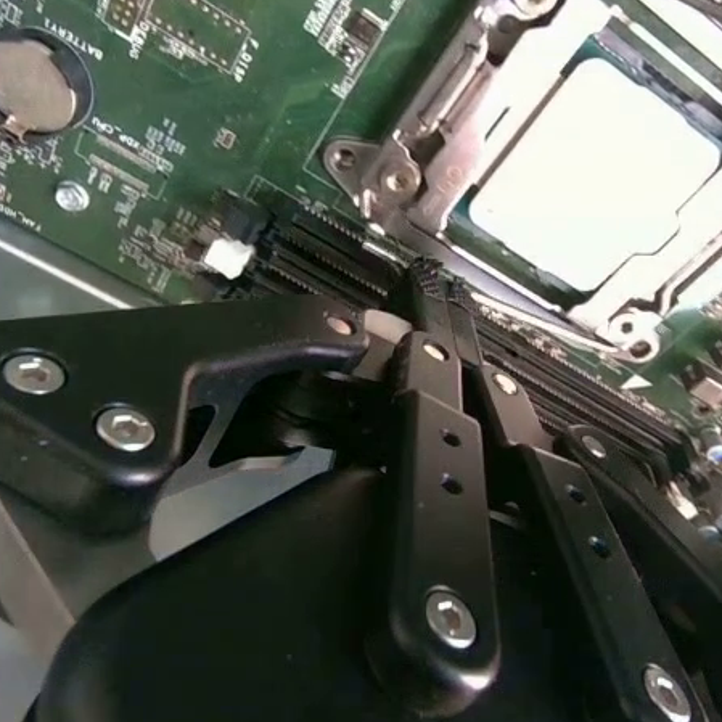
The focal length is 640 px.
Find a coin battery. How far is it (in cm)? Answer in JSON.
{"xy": [21, 81], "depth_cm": 13.6}
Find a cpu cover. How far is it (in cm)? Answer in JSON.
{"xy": [428, 129], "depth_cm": 13.6}
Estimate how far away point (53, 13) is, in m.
0.13
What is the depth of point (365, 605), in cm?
6.7
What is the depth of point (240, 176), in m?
0.15
